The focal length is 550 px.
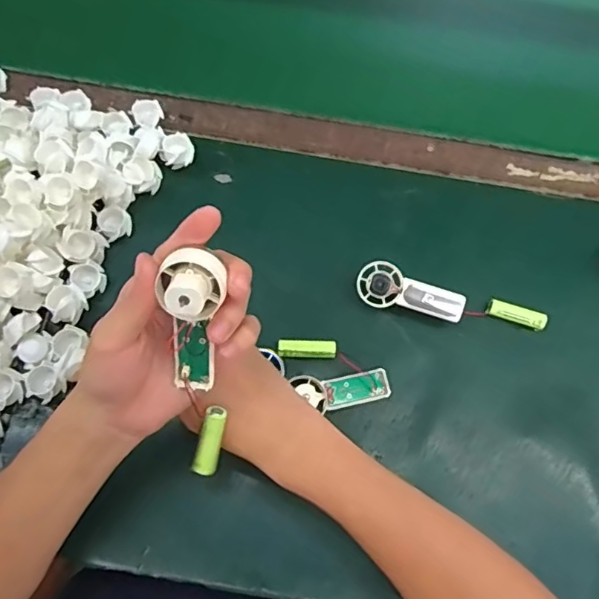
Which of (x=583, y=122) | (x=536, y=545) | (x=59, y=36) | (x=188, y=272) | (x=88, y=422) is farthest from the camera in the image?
(x=59, y=36)

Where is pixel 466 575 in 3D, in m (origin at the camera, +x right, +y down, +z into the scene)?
(0.110, 0.181, 0.362)

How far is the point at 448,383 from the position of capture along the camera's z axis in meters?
0.472

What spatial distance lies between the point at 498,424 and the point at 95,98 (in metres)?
0.509

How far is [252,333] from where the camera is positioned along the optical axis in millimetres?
338

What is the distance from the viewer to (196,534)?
1.398 ft

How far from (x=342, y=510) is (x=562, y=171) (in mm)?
420

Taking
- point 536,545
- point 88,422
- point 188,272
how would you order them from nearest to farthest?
point 188,272
point 88,422
point 536,545

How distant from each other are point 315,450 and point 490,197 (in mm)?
324

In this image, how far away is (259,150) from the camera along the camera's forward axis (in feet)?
1.850

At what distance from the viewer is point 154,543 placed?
16.70 inches

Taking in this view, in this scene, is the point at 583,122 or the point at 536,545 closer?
the point at 536,545

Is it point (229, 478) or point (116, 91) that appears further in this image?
point (116, 91)

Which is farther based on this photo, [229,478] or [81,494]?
[229,478]

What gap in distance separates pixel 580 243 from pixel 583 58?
688 mm

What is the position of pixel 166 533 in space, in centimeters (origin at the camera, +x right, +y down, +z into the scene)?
(-10.3, 18.1, 42.6)

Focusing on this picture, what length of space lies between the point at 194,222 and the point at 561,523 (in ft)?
1.191

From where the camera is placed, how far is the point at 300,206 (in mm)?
539

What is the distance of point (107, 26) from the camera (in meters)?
1.330

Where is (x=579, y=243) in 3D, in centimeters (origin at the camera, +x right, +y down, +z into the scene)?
(27.2, -5.4, 53.5)

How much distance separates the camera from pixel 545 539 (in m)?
0.428

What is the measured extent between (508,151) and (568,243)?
12.2 centimetres

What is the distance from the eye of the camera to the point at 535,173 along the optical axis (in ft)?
1.871
